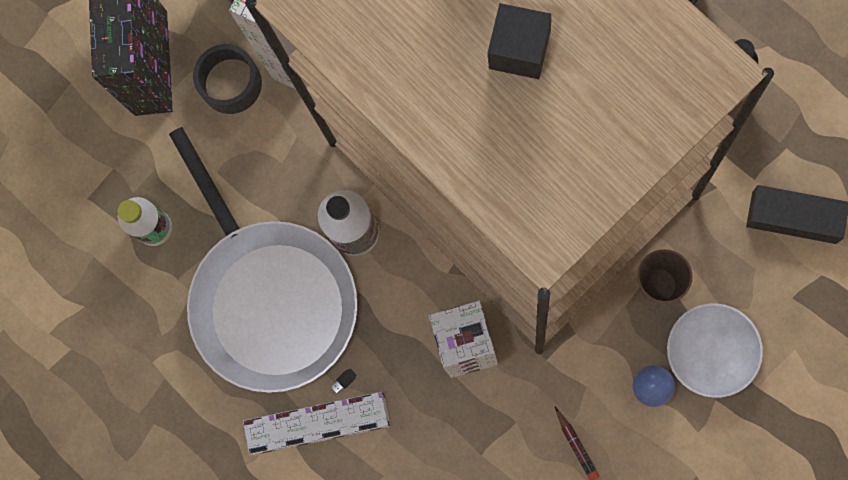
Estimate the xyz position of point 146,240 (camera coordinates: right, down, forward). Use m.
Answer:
(-0.393, 0.001, 1.903)

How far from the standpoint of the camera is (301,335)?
6.246 feet

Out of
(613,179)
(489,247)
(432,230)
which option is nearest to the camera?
(613,179)

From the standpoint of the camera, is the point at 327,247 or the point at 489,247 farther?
the point at 327,247

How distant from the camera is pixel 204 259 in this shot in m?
1.892

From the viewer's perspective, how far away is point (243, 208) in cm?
194.7

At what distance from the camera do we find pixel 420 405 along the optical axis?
1.878 m

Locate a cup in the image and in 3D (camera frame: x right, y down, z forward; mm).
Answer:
(664,276), at (336, 51, 1879)

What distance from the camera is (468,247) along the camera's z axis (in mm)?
1704

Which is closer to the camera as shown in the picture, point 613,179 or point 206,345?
point 613,179

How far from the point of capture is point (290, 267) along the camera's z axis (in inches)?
75.68

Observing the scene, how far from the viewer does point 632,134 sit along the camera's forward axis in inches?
51.96

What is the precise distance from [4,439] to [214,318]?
34.5 cm

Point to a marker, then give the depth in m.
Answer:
(577,447), 1.836 m

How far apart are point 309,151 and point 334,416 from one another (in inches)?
15.31

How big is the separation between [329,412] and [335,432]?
1.12 inches

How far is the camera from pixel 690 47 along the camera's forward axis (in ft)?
4.366

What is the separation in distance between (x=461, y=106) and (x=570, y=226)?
0.532 ft

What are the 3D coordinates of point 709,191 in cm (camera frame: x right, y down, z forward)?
(40.3, -6.8, 189.9)
